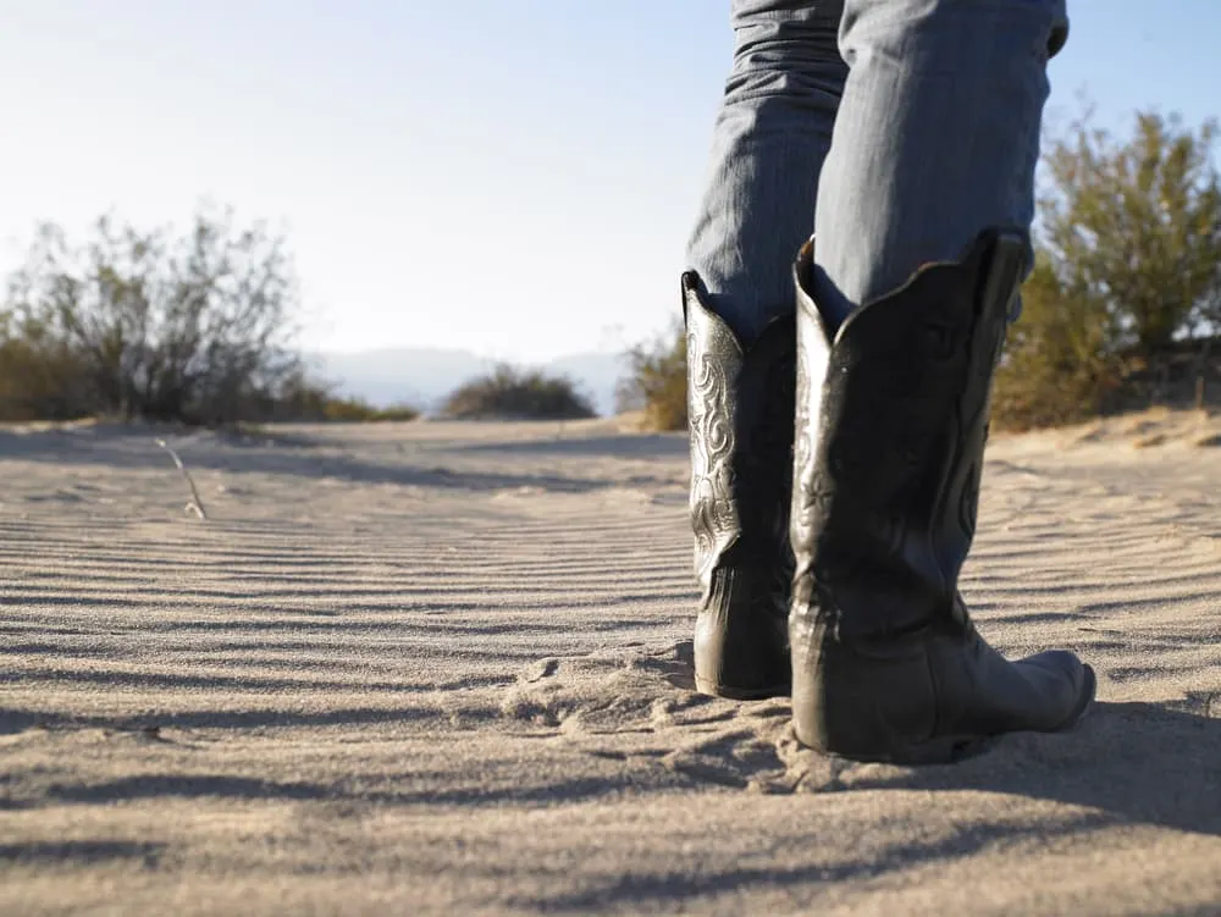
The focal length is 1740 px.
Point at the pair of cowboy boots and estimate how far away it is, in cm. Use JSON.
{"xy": [858, 517], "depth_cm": 119.2}
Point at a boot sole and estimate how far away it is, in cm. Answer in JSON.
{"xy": [967, 741], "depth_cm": 124.6}
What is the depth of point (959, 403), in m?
1.187
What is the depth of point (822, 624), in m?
1.220
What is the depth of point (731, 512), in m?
1.372
